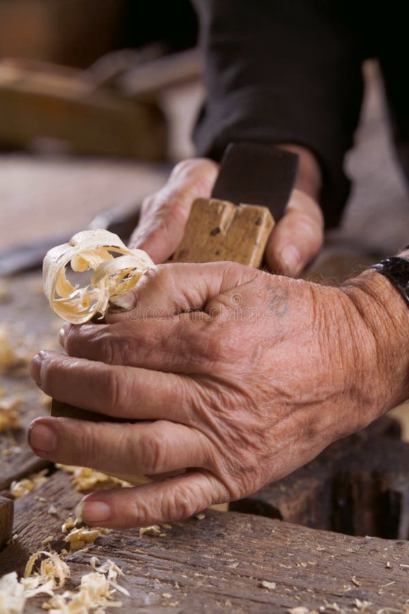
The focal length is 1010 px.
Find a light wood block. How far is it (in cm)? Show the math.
Position in the image: (225, 233)
Opposite edges: (183, 238), (272, 228)
Span in the image = sqrt((272 - 183)^2 + (238 - 228)^2) = 90 px
Real span ≈ 4.6 cm
Distance = focal length * real span / span in the image = 1010 * 4.6 / 90 = 51.6 cm
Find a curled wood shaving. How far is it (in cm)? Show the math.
Position in the image: (101, 276)
Opposite edges: (46, 295), (144, 252)
Span in the image = sqrt((144 - 46)^2 + (295 - 252)^2) = 107 px
Real span ≈ 4.9 cm
Distance = focal length * real span / span in the image = 1010 * 4.9 / 107 = 46.3 cm
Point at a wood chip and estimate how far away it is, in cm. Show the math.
Position in the image: (28, 484)
Opposite edges: (10, 494), (48, 472)
Span in the image = sqrt((48 - 10)^2 + (494 - 472)^2) = 44 px
Real span ≈ 2.2 cm
Distance = focal length * real span / span in the image = 1010 * 2.2 / 44 = 50.5 cm
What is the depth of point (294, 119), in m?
0.671
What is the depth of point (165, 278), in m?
0.453
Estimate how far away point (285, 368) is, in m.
0.454
